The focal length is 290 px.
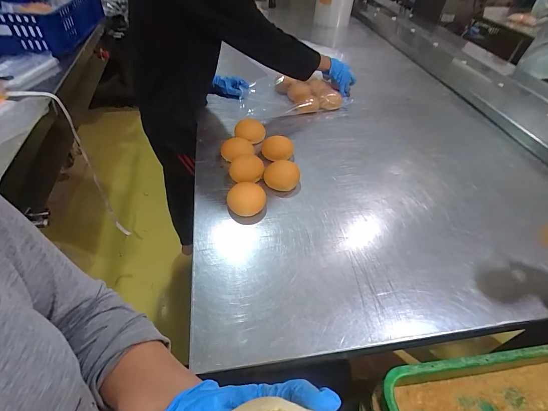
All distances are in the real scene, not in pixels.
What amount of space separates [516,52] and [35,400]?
2.65 metres

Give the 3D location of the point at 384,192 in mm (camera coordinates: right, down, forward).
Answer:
(282, -32, 753)

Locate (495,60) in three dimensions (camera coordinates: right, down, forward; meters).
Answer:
(1.422, -0.934, 1.899)

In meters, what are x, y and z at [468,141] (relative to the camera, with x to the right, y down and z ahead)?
(0.610, -0.201, 0.928)

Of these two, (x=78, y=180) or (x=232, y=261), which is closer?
(x=232, y=261)

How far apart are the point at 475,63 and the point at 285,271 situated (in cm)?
147.8

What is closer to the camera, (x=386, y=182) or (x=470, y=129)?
(x=386, y=182)

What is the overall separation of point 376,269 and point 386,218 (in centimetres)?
15.1

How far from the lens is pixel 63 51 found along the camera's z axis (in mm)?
1088

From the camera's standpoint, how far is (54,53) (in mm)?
1091

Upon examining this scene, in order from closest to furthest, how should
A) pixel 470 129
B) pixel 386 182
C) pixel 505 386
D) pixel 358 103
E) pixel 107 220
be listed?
pixel 505 386 < pixel 386 182 < pixel 470 129 < pixel 358 103 < pixel 107 220

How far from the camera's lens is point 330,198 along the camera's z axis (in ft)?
2.38

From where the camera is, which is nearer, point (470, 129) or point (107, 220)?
point (470, 129)

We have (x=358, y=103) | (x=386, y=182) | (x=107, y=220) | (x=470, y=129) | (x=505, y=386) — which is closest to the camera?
(x=505, y=386)

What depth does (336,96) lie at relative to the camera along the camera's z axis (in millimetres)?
1036

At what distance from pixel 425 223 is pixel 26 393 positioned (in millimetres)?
724

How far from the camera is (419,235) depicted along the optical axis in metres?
0.66

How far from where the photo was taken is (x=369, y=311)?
0.53 metres

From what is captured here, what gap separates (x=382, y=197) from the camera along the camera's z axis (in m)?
0.74

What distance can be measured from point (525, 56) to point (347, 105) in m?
1.03

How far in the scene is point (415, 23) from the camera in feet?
5.80

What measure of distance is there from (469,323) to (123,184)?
205.7 cm

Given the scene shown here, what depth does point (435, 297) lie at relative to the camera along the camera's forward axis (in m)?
0.55
